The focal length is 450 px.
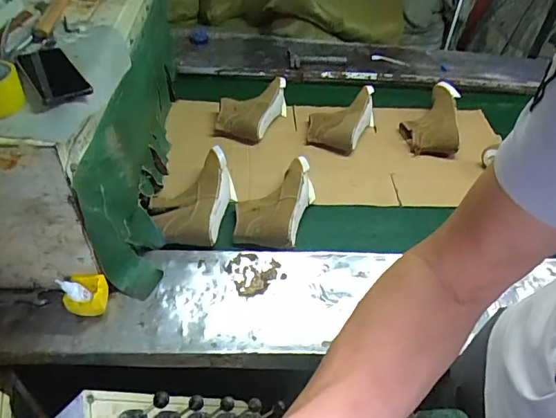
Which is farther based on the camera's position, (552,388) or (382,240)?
(382,240)

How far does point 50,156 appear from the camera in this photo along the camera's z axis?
63.6 centimetres

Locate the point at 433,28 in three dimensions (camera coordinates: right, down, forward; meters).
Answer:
(0.783, -0.912, 2.288)

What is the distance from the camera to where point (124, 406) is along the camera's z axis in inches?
25.40

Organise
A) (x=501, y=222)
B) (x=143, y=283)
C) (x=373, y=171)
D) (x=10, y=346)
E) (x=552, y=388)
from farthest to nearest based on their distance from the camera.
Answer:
(x=373, y=171), (x=143, y=283), (x=10, y=346), (x=552, y=388), (x=501, y=222)

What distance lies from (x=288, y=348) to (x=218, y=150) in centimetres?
48.7

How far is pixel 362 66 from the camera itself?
1.523 meters

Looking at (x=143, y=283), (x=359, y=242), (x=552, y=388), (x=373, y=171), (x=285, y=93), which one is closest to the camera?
(x=552, y=388)

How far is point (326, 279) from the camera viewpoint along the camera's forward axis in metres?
0.923

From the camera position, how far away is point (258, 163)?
125.1 centimetres

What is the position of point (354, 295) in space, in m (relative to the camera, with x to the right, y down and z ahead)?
(0.152, 0.172, 0.905)

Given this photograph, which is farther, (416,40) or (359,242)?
(416,40)

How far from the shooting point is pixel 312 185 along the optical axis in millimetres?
1129

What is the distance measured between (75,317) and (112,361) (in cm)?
10.5

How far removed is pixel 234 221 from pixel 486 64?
1.134 meters

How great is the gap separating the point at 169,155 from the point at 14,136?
58.6 cm

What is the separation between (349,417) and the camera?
338mm

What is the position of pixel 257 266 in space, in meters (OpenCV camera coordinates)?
(-0.042, 0.118, 0.927)

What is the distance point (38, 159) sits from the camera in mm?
636

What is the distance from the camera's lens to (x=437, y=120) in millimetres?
1293

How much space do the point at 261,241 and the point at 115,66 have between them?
18.29 inches

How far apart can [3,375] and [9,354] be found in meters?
0.059

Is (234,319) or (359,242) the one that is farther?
(359,242)
